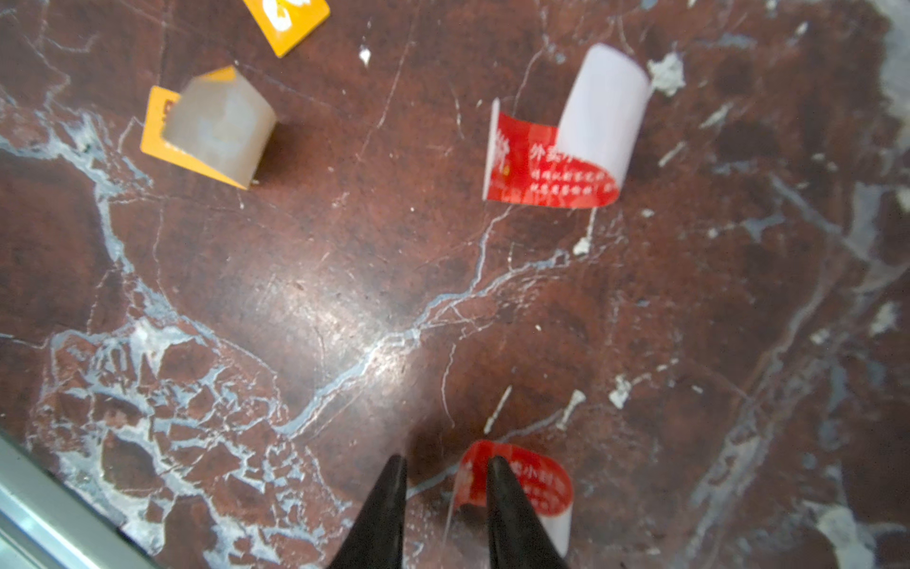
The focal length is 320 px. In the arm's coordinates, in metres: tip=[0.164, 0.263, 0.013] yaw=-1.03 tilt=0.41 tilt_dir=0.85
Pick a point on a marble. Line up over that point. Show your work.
Marble: at (241, 342)
Where the gripper would land: (449, 458)
Error right in the image ≈ -0.069 m
Error up in the image ≈ 0.032 m
Image right, in the arm's axes = (cos(yaw), sin(yaw)) = (cos(-1.03), sin(-1.03)) = (0.515, -0.857)
Image up, in the arm's axes = (-sin(yaw), cos(yaw)) = (0.857, 0.515)
Move = error right × image right + error up × image up = -0.069 × (0.515, -0.857) + 0.032 × (0.857, 0.515) = (-0.008, 0.076) m
Target = tip + move = (0.164, 0.263) + (-0.008, 0.076) = (0.156, 0.339) m
Length of the move = √((-0.008)² + 0.076²) = 0.076 m
Lined up before the move (within 0.02 m)? 0.076 ≥ 0.02, so no
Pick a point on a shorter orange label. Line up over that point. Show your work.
Shorter orange label: at (286, 18)
Where the gripper would land: (449, 458)
Error right in the image ≈ -0.050 m
Error up in the image ≈ 0.125 m
Image right, in the arm's axes = (cos(yaw), sin(yaw)) = (cos(-1.03), sin(-1.03)) = (0.515, -0.857)
Image up, in the arm's axes = (-sin(yaw), cos(yaw)) = (0.857, 0.515)
Move = error right × image right + error up × image up = -0.050 × (0.515, -0.857) + 0.125 × (0.857, 0.515) = (0.081, 0.107) m
Target = tip + move = (0.164, 0.263) + (0.081, 0.107) = (0.245, 0.370) m
Length of the move = √(0.081² + 0.107²) = 0.134 m
Lined up before the move (within 0.02 m)? 0.134 ≥ 0.02, so no
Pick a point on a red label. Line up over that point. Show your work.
Red label: at (535, 176)
Where the gripper would land: (449, 458)
Error right in the image ≈ 0.024 m
Error up in the image ≈ 0.080 m
Image right, in the arm's axes = (cos(yaw), sin(yaw)) = (cos(-1.03), sin(-1.03)) = (0.515, -0.857)
Image up, in the arm's axes = (-sin(yaw), cos(yaw)) = (0.857, 0.515)
Move = error right × image right + error up × image up = 0.024 × (0.515, -0.857) + 0.080 × (0.857, 0.515) = (0.081, 0.021) m
Target = tip + move = (0.164, 0.263) + (0.081, 0.021) = (0.245, 0.284) m
Length of the move = √(0.081² + 0.021²) = 0.084 m
Lined up before the move (within 0.02 m)? 0.084 ≥ 0.02, so no
